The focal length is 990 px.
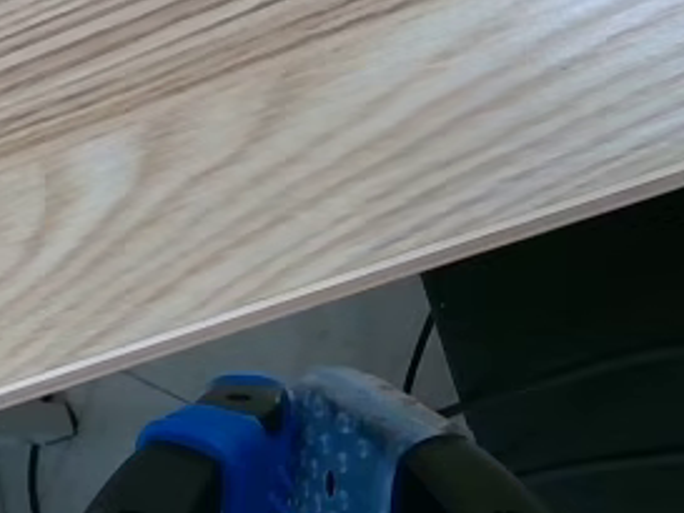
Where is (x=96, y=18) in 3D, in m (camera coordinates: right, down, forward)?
(-0.040, -0.038, 0.160)

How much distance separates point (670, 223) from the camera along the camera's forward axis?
1.251 ft

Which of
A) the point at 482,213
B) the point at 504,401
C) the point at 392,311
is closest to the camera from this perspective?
the point at 482,213

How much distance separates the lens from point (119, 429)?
3.094 feet

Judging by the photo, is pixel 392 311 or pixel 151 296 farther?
pixel 392 311

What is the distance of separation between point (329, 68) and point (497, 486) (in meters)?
0.081

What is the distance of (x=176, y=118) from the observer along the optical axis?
0.156 m

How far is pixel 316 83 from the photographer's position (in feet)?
0.509

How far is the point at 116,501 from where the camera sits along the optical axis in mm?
90

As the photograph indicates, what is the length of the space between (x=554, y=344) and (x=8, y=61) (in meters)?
0.266

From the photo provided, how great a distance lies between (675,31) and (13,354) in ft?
0.361

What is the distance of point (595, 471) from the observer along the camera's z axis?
37.2 cm

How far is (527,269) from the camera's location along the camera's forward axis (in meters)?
0.386

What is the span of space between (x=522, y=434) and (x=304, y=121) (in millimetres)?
252

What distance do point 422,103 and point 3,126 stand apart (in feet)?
0.220

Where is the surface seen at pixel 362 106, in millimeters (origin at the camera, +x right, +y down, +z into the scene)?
(3, -22, 154)

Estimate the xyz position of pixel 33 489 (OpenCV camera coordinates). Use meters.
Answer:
(-0.309, 0.233, 0.944)

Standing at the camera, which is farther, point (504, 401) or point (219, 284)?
point (504, 401)

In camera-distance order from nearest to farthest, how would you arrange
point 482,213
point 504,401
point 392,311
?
point 482,213
point 504,401
point 392,311

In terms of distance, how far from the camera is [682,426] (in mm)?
371

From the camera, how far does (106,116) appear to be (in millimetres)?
158

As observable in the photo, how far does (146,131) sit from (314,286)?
37mm

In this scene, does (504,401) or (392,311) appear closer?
(504,401)
